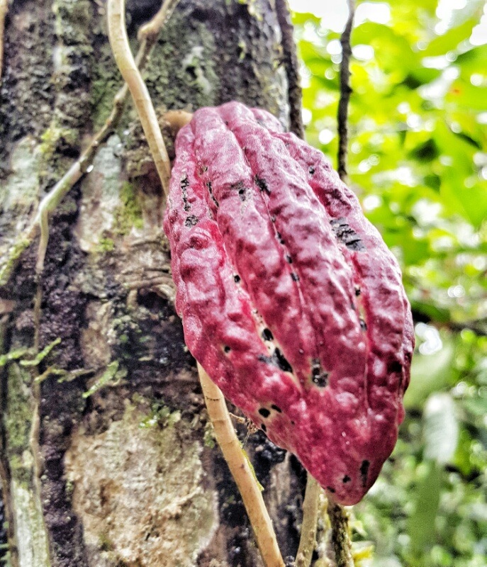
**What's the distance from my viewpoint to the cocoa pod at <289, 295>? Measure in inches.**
10.5

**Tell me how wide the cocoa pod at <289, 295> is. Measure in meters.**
0.090

